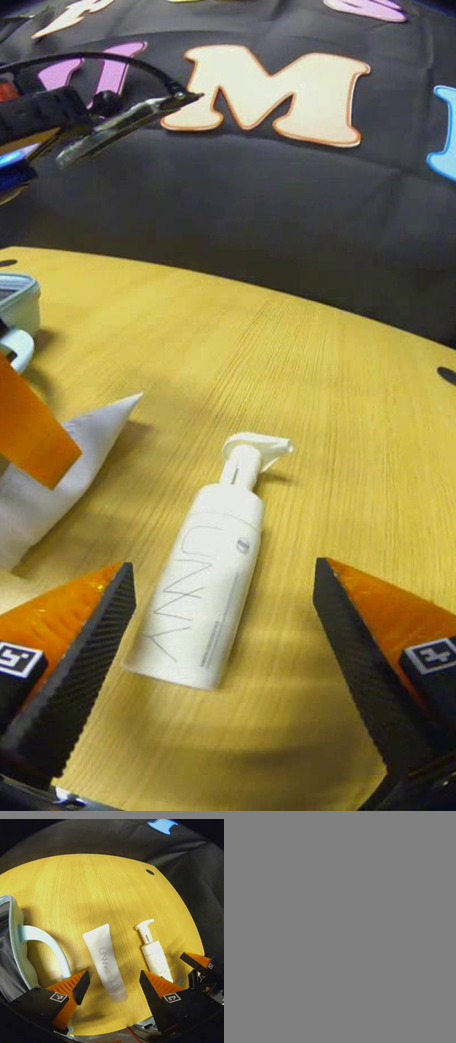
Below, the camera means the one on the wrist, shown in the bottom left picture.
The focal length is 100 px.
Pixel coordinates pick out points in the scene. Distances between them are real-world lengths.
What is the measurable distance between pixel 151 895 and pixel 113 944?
0.23 m

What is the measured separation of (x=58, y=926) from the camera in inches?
6.53

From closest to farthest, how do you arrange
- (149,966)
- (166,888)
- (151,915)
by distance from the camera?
1. (149,966)
2. (151,915)
3. (166,888)

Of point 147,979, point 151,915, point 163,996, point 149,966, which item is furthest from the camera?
point 151,915

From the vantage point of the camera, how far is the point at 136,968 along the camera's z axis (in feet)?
0.62

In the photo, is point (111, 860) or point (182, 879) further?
point (182, 879)

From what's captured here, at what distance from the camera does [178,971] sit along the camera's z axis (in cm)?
22.6

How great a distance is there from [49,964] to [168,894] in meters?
0.47

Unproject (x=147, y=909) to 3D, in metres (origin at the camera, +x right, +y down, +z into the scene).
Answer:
(0.099, -0.070, 0.261)

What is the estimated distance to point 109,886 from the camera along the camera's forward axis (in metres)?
0.24

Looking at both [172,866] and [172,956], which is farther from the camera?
[172,866]

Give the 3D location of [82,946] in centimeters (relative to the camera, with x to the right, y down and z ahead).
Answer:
(-5.3, 3.2, 17.0)

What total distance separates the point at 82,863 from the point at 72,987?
37.2cm

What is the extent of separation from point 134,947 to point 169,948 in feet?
0.39

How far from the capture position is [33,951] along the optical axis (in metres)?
0.14

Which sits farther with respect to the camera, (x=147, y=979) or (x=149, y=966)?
(x=149, y=966)

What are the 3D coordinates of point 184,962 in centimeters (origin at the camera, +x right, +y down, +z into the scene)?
(23.4, 11.5, 24.5)

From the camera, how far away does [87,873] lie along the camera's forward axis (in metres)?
0.24

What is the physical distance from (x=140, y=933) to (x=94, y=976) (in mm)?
144

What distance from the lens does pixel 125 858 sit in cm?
36.2

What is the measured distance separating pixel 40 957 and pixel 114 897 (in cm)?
21.9

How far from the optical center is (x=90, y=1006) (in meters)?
0.13

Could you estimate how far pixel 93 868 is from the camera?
254 mm
